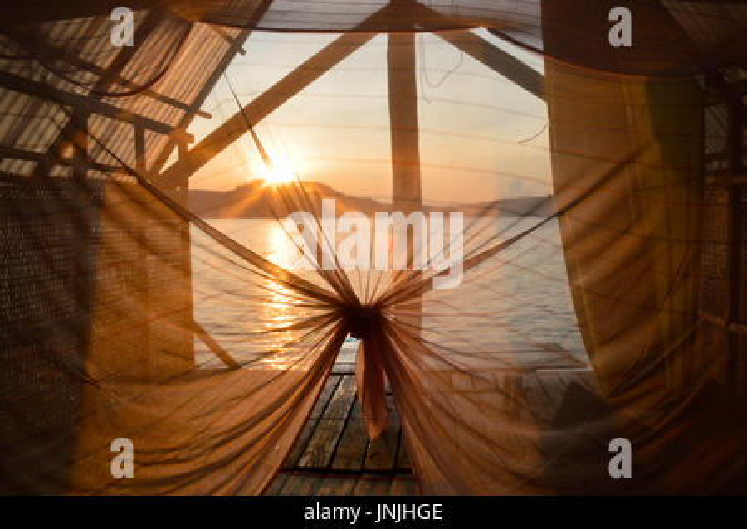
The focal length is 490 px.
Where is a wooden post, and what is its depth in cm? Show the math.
Location: (404, 136)
Edges: (400, 33), (414, 329)
Apparent size = √((414 − 400)² + (329 − 33)²) = 296 px
Physical size ≈ 205.1 cm
Distance = focal length × physical size / apparent size = 490 × 205.1 / 296 = 339.5 cm
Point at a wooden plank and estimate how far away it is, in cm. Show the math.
Location: (263, 106)
Edges: (160, 183), (375, 15)
Apparent size = √((375 − 160)² + (183 − 15)²) = 273 px
Physical size ≈ 189.9 cm
Distance = focal length × physical size / apparent size = 490 × 189.9 / 273 = 340.8 cm
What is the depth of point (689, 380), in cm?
378.3
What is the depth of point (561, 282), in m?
3.668
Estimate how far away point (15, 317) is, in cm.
359.1
